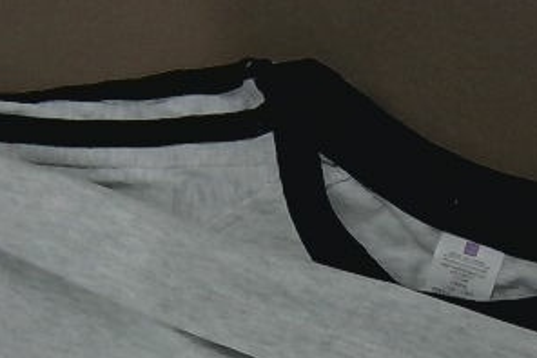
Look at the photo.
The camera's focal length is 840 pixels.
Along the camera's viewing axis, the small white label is 13 inches out.
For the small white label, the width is 1 inch.
